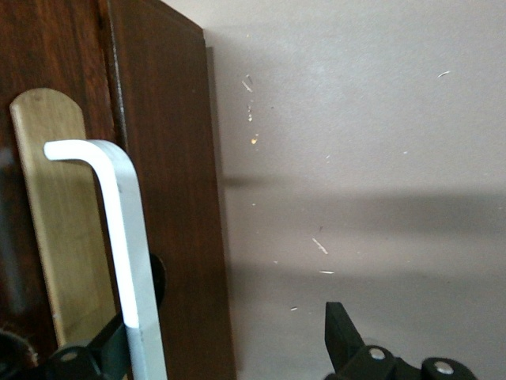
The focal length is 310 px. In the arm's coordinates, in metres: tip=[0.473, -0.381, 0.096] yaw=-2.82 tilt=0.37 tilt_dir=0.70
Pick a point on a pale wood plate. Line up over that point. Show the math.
Pale wood plate: pixel (59, 229)
Spot straight below the gripper: (284, 240)
Error right in the picture ≈ -0.059 m
Error up in the picture ≈ 0.054 m
Picture right, in the arm's axes = (cos(yaw), sin(yaw)) = (cos(-2.82), sin(-2.82)) = (-0.949, -0.316)
Picture up, in the arm's axes = (-sin(yaw), cos(yaw)) = (0.316, -0.949)
Move = error right × picture right + error up × picture up = -0.059 × (-0.949, -0.316) + 0.054 × (0.316, -0.949) = (0.073, -0.033) m
Goal = tip + move = (0.473, -0.381) + (0.073, -0.033) = (0.546, -0.414) m
Length of the move = √(0.073² + (-0.033)²) = 0.080 m
Lined up already (within 0.02 m)? 0.080 ≥ 0.02, so no
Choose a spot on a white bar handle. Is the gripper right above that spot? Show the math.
White bar handle: pixel (135, 261)
Spot straight below the gripper: (284, 240)
Error right in the picture ≈ -0.022 m
Error up in the picture ≈ 0.044 m (as if seen from straight overhead; perspective puts the point's pixel below the landing spot)
Picture right, in the arm's axes = (cos(yaw), sin(yaw)) = (cos(-2.82), sin(-2.82)) = (-0.949, -0.316)
Picture up, in the arm's axes = (-sin(yaw), cos(yaw)) = (0.316, -0.949)
Move = error right × picture right + error up × picture up = -0.022 × (-0.949, -0.316) + 0.044 × (0.316, -0.949) = (0.035, -0.035) m
Goal = tip + move = (0.473, -0.381) + (0.035, -0.035) = (0.508, -0.416) m
Length of the move = √(0.035² + (-0.035)²) = 0.049 m
Lined up (within 0.02 m)? 0.049 ≥ 0.02, so no
